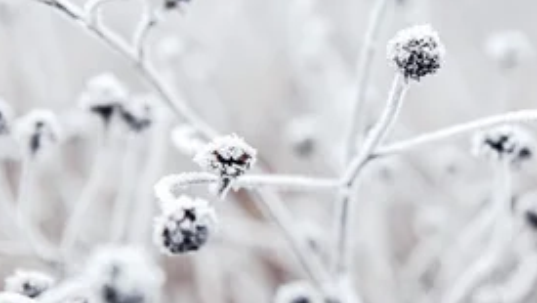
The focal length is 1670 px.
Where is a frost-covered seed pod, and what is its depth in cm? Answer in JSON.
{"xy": [123, 278], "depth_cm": 21.6}
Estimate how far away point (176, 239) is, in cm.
23.6
